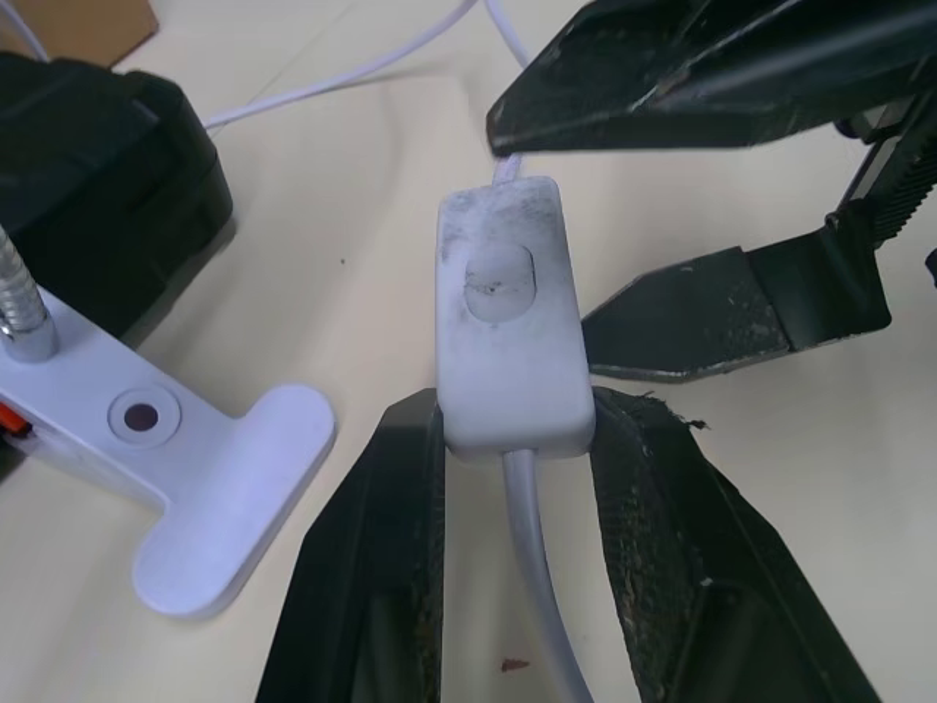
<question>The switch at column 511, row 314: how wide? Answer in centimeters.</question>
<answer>1.2 cm</answer>
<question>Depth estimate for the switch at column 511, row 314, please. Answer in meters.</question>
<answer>0.100 m</answer>
